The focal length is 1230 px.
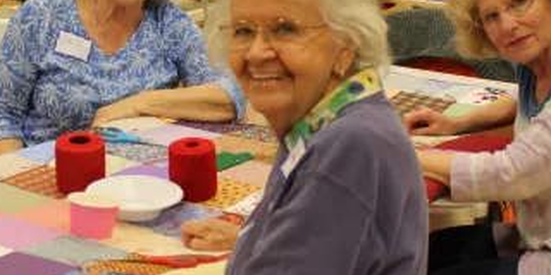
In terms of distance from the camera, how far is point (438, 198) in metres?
2.41

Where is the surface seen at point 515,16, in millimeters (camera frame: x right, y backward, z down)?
(470, -2469, -240)

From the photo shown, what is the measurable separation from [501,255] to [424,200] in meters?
1.14

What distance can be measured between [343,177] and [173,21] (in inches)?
67.3

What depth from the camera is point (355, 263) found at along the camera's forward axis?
150 cm

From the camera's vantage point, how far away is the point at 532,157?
7.69 ft

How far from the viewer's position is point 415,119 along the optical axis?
2.82m

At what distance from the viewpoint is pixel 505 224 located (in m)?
2.72

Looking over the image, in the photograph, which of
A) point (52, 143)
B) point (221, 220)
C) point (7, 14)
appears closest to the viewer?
point (221, 220)

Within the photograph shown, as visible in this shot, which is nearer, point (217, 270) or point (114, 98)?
point (217, 270)

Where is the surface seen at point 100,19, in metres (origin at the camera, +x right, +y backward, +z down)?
(-0.44, -3.04, -0.29)

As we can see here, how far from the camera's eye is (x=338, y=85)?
1.65 meters

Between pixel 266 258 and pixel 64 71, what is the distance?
156 centimetres

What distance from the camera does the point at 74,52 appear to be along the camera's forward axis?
117 inches

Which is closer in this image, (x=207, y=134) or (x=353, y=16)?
(x=353, y=16)

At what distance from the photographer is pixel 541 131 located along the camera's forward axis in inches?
92.6

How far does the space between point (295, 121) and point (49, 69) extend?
1.44 meters

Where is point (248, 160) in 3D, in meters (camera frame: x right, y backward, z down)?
(-0.05, -2.48, 0.05)

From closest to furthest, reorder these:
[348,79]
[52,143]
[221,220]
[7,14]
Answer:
1. [348,79]
2. [221,220]
3. [52,143]
4. [7,14]

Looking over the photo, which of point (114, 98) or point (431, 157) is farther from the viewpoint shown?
point (114, 98)

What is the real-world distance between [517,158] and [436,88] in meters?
0.84

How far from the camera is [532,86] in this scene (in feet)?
8.44

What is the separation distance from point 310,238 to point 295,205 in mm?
45
